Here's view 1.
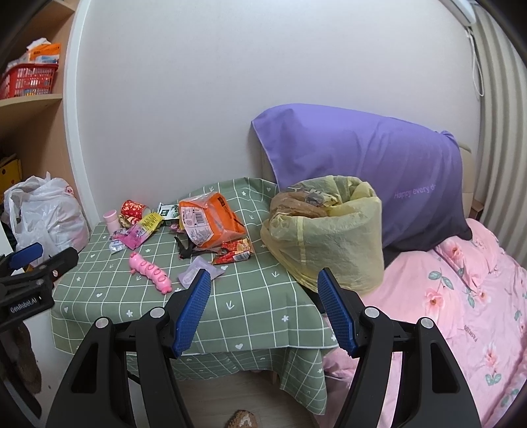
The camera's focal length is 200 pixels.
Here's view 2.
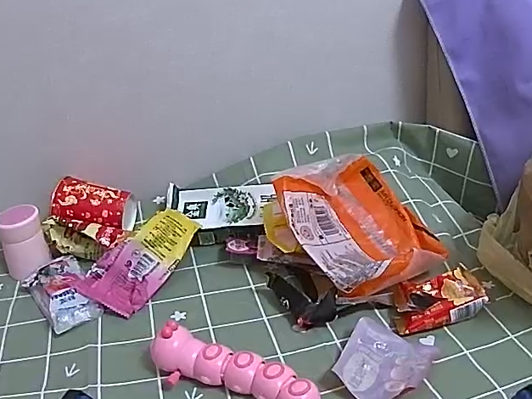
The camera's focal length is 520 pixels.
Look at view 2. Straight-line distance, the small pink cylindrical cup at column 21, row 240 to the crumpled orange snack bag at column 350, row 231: 33.1 centimeters.
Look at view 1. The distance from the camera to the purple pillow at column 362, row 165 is 52.4 centimeters.
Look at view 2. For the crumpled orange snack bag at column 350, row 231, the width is 13.8 centimeters.
